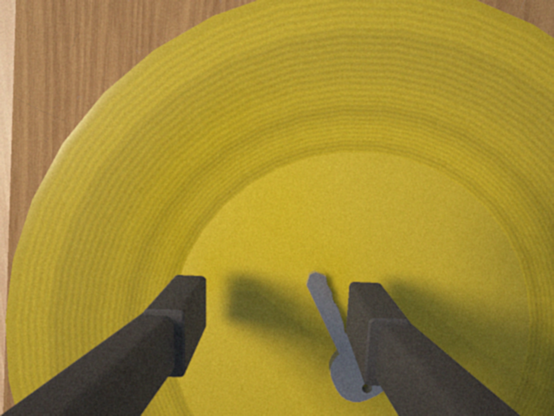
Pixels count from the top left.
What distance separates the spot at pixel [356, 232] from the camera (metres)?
The camera is 0.123 metres from the spot at pixel [356, 232].

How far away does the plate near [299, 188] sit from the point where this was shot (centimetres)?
The depth is 12.1 centimetres.

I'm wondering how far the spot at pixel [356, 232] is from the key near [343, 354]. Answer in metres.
Straight line: 0.046 metres.

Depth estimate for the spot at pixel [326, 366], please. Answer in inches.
The spot at pixel [326, 366] sits about 5.0 inches away.

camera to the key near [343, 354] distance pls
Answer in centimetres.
The camera is 12.3 centimetres from the key near [343, 354].

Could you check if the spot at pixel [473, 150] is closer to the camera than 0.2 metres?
Yes.

